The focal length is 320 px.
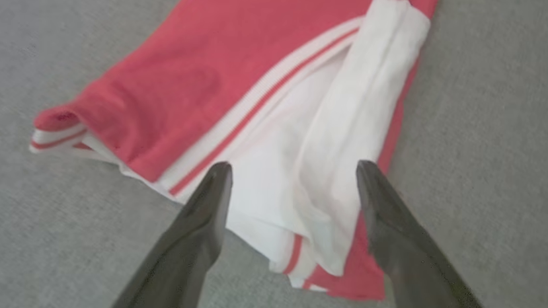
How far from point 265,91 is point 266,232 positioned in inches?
2.70

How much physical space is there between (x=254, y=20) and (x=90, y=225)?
0.135 meters

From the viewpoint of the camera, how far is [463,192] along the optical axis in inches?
6.38

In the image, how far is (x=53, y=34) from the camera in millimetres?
202

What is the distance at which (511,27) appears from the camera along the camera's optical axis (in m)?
0.189

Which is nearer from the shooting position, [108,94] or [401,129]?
[108,94]

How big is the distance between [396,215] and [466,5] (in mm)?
181

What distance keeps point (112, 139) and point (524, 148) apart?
0.212 metres

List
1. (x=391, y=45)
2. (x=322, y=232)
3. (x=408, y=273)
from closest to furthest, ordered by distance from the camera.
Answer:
(x=408, y=273) → (x=322, y=232) → (x=391, y=45)

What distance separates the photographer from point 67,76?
0.190 m

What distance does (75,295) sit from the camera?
15.3 cm

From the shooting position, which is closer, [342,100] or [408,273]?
[408,273]

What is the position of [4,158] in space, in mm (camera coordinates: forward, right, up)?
(177, -145, -2)

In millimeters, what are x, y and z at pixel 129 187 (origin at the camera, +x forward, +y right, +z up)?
(166, -72, -17)

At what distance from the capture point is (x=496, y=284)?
0.152 meters

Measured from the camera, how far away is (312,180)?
13.5cm

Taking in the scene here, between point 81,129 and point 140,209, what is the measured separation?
4.6 centimetres

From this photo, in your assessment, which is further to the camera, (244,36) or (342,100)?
(244,36)

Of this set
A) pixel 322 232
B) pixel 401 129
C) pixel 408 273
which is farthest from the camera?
pixel 401 129

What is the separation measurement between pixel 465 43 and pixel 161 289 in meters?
0.204

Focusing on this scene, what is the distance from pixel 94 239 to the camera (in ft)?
0.524

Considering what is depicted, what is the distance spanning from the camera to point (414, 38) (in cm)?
15.3

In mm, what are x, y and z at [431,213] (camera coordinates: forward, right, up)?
(158, 79, -30)
